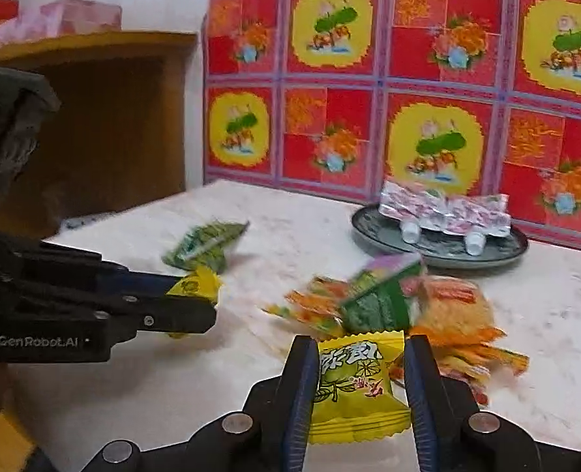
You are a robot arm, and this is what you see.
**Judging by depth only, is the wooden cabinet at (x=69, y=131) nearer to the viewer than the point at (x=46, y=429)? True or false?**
False

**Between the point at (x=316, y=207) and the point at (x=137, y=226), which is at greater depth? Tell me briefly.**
The point at (x=316, y=207) lies farther out.

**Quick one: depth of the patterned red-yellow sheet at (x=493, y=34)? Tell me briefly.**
The depth is 14.2 inches.

